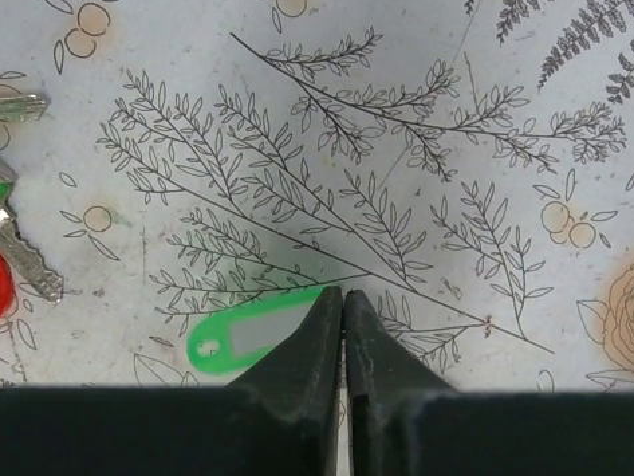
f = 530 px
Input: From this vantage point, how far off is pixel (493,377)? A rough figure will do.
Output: It's 16 cm away.
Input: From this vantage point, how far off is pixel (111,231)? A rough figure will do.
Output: It's 16 cm away.
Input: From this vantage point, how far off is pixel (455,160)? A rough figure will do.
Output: It's 16 cm away.
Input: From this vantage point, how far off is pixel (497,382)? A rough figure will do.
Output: It's 16 cm away.
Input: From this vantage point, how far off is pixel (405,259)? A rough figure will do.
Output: It's 16 cm away.
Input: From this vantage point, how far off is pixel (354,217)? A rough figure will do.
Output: It's 16 cm away.
